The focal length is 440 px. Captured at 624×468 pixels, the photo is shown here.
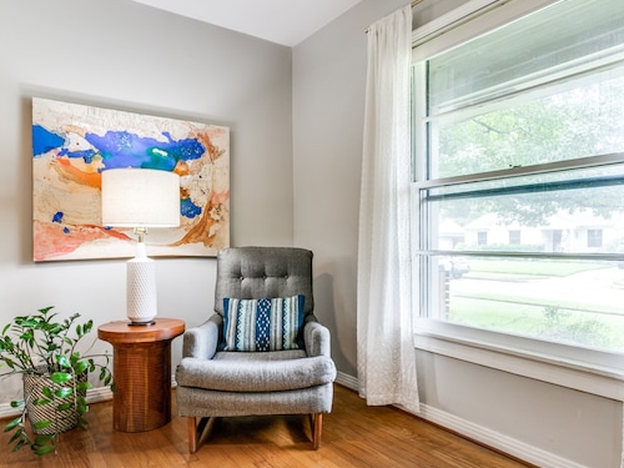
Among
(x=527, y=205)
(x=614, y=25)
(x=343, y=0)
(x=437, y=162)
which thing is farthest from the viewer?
(x=343, y=0)

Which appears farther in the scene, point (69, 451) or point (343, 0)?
point (343, 0)

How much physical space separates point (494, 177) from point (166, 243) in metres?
2.18

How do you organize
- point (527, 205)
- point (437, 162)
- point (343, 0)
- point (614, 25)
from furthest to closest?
1. point (343, 0)
2. point (437, 162)
3. point (527, 205)
4. point (614, 25)

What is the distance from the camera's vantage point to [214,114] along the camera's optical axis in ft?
11.1

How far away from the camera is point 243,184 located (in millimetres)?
3497

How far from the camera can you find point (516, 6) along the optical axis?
6.76 feet

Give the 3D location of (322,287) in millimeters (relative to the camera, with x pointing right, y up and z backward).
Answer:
(86, -410, -3385)

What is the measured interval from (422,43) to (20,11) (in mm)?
2377

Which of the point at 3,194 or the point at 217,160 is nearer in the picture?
the point at 3,194

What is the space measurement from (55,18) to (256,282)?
2.05 m

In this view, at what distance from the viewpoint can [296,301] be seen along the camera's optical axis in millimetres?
2710

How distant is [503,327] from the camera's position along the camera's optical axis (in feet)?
7.20

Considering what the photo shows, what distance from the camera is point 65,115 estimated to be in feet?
9.11

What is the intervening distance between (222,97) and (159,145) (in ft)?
2.14

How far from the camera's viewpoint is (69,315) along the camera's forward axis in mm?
2840

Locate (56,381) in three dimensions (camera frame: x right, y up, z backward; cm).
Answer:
(-120, -70, -215)

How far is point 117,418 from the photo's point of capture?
2.43 meters

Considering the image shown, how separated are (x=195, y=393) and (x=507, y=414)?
149 centimetres

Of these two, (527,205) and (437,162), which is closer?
(527,205)

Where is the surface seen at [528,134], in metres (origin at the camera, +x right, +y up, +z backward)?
(1.04, 0.48, -2.08)

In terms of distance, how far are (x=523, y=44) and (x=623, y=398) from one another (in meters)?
1.62

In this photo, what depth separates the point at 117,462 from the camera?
2.07 metres
